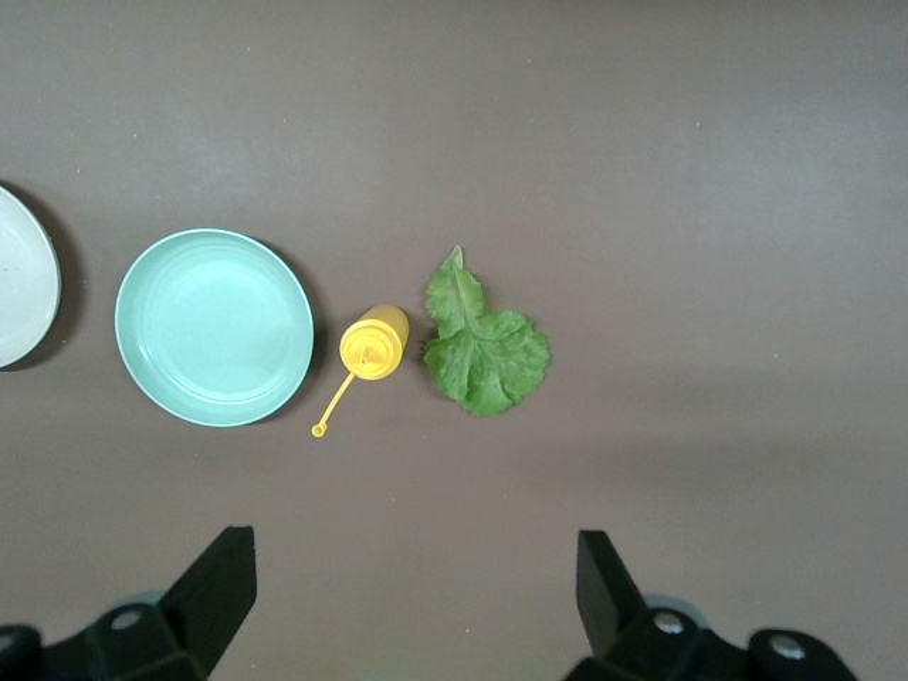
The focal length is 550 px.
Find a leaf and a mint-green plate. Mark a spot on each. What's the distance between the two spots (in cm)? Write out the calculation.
Leaf: pixel (487, 361), depth ≈ 55.4 cm
Mint-green plate: pixel (213, 322), depth ≈ 55.9 cm
Offset in the image plane ≈ 28.2 cm
Depth offset = 55.9 - 55.4 = 0.5 cm
Straight-line distance = √(offset in the image plane² + depth offset²) = √(28.2² + 0.5²) = 28.2 cm
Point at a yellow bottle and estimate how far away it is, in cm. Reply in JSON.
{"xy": [373, 344], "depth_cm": 41.0}
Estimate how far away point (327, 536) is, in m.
0.604
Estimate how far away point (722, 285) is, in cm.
54.4
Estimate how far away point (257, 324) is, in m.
0.559
